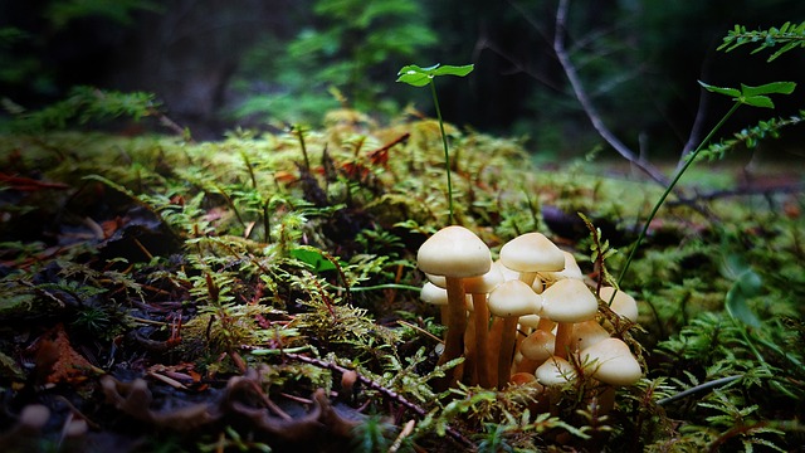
### Let's figure out how wide the brown stem located at x=454, y=322 is. Report lengths in centimetres. Number only.
0.8

### Does the small mushroom located at x=454, y=267 fit in 4 cm of space side to side? (Y/N)
Y.

### the brown stem located at x=454, y=322 vs the dry stick located at x=376, y=388, which is further away
brown stem

### How long is it, the thin plant stem located at x=669, y=190 in centimetres? Number only.
9.0

### Give me a length estimate for the small mushroom located at x=454, y=267. Report lengths in centimetres. Number only.
5.7

### Can you estimate how long the brown stem located at x=454, y=322 is in centimetres? Number only.
4.3

